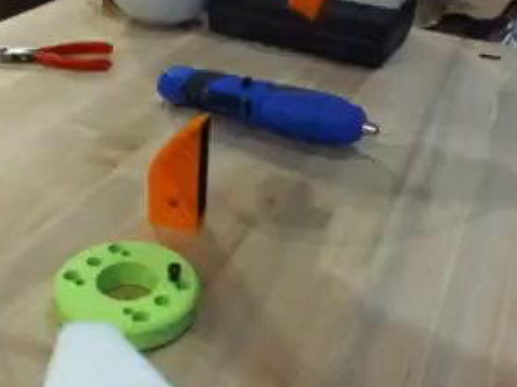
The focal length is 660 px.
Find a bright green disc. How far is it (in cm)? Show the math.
Pixel: (125, 282)
Endpoints: (62, 267), (195, 313)
Span in the image = sqrt((195 - 62)^2 + (313 - 267)^2) = 141 px
Actual span ≈ 8.9 cm
Distance from the camera = focal length * actual span / span in the image = 660 * 8.9 / 141 = 41.7 cm
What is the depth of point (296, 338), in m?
0.410
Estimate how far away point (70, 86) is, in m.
0.693
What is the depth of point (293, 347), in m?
0.403
